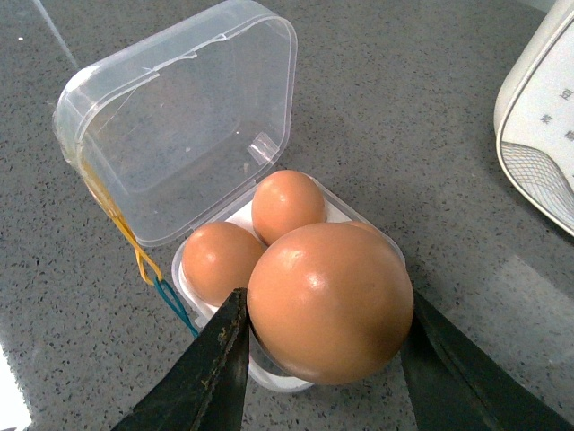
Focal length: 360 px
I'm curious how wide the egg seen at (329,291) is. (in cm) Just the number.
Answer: 4.0
